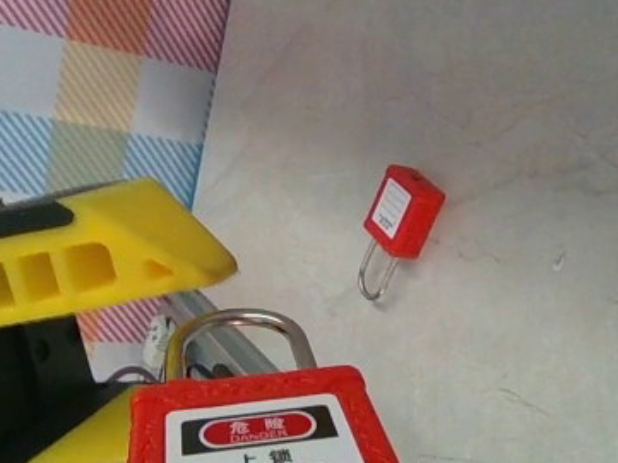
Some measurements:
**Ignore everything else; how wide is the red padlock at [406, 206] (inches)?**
Best guess: 1.6 in.

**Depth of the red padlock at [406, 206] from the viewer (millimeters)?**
Estimated at 395 mm.

